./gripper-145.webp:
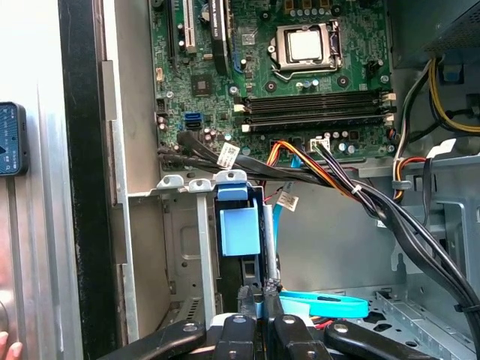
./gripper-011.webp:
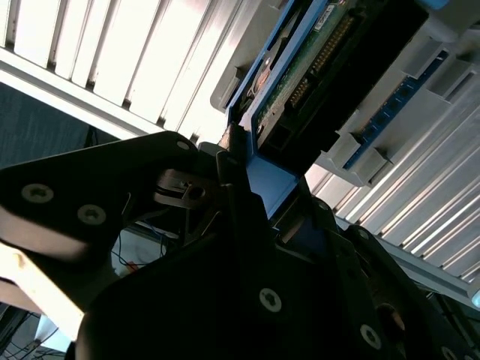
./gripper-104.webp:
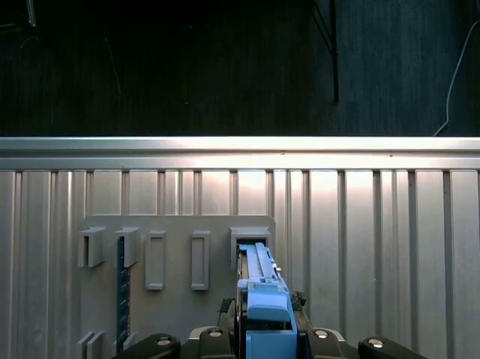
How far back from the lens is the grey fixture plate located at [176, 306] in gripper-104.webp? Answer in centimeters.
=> 31.0cm
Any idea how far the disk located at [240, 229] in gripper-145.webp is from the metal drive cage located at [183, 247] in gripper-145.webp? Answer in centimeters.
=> 17.1cm
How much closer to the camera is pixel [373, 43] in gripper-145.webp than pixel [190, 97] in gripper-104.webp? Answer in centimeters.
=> 82.0cm
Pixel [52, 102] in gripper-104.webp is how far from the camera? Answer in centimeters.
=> 113.6cm
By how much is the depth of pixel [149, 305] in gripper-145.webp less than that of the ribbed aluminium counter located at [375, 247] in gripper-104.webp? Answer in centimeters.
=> 9.0cm
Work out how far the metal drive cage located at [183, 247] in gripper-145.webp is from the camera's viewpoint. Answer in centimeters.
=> 31.9cm
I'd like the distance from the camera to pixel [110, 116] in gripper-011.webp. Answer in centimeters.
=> 32.4cm
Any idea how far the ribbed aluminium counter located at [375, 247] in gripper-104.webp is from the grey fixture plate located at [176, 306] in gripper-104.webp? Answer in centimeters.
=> 22.6cm
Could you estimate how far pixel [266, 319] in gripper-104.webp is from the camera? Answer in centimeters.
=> 12.5cm
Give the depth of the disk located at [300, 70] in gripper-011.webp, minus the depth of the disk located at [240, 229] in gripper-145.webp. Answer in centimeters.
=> -4.6cm
